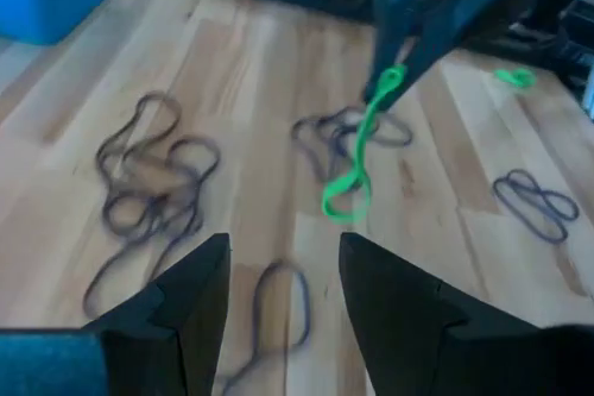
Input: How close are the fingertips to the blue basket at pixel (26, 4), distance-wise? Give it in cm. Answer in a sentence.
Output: That's about 33.1 centimeters.
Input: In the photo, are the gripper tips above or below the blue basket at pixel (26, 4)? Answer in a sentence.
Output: The gripper tips appear below the blue basket at pixel (26, 4) in the photo.
